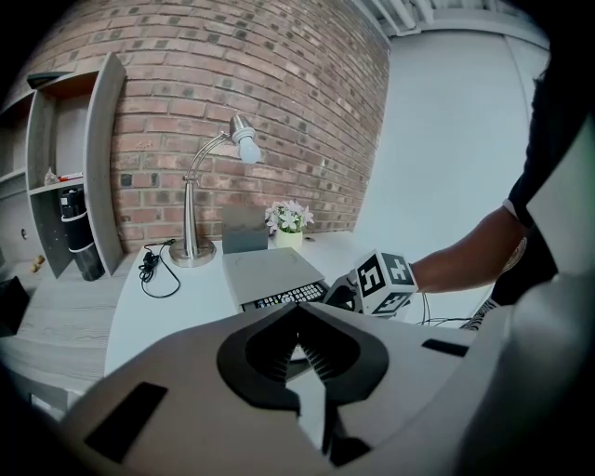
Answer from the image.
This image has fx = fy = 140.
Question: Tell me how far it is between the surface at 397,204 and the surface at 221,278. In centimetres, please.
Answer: 111.1 cm

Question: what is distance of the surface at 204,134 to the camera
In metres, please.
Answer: 0.351 m

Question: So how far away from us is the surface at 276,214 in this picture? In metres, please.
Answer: 0.535 m

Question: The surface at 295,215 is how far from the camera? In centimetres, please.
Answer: 50.4 cm

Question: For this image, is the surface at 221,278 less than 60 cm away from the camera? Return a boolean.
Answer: true

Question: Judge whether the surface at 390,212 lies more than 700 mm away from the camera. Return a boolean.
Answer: true

